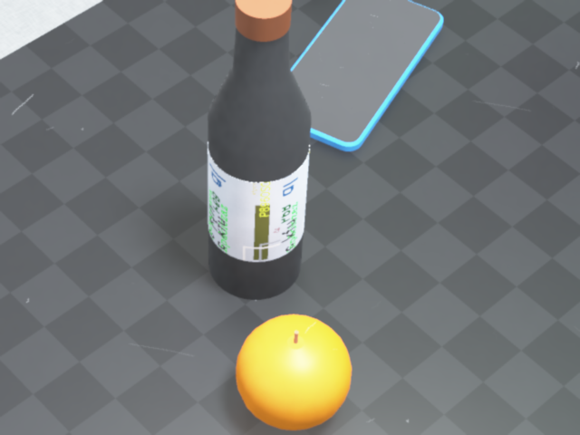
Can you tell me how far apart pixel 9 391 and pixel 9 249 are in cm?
10.9

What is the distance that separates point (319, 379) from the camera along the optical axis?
34.92 inches

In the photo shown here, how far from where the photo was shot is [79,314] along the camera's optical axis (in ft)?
3.200

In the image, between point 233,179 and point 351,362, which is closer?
point 233,179

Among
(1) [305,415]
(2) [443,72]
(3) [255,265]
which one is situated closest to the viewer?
(1) [305,415]

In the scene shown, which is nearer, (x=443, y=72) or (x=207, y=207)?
(x=207, y=207)

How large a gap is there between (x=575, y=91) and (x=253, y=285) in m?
0.297

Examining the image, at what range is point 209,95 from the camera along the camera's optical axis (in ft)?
3.603

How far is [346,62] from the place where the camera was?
3.649 ft

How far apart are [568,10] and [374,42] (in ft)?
0.511

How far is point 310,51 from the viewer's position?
1.118 m

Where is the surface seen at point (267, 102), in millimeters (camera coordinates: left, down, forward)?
(12, -64, 863)

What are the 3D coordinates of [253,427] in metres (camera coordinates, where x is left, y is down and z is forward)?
(0.022, 0.125, 0.929)

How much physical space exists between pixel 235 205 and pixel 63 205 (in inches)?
6.38

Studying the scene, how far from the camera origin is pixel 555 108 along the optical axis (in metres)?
1.103

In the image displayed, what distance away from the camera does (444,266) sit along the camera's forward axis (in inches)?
39.77

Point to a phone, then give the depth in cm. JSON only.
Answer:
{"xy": [362, 65], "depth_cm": 111.1}

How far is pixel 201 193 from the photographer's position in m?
1.041
